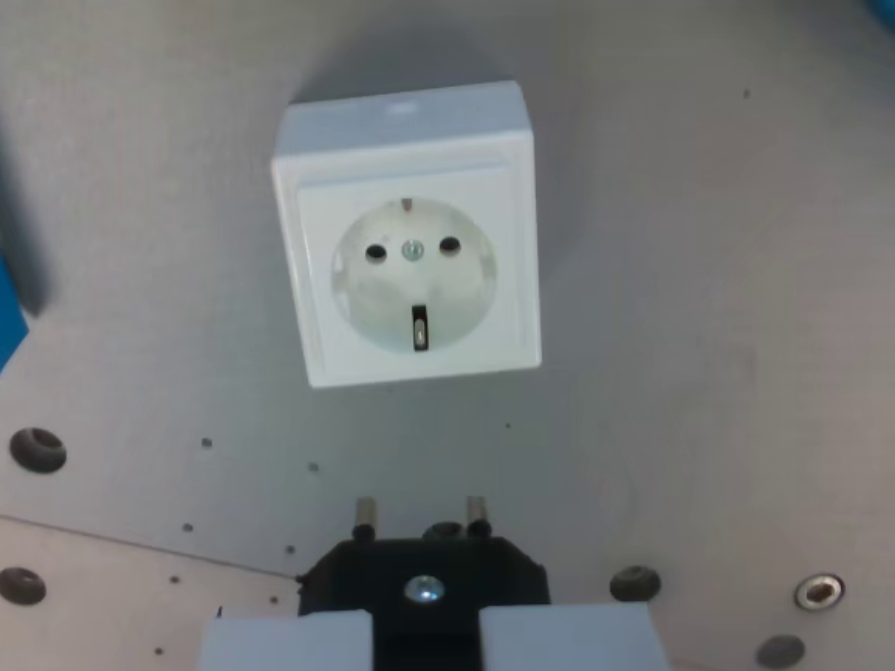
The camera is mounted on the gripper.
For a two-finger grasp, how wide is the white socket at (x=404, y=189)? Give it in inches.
Roughly 2.3 in.
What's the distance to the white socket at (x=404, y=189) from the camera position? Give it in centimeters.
Roughly 21.4 cm.
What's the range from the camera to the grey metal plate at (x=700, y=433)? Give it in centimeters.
Roughly 30.7 cm.
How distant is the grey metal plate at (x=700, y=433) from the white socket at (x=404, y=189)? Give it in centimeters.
Roughly 14.7 cm.
